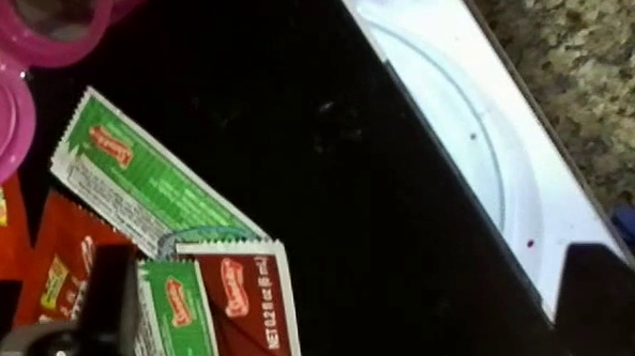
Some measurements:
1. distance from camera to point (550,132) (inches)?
19.3 in.
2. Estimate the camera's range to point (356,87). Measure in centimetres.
26.1 cm.
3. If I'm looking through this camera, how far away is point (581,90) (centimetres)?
52.7 cm.
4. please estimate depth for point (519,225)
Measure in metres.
0.492 m.
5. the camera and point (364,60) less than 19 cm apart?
No.
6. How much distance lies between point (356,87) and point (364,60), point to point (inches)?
0.4 in.
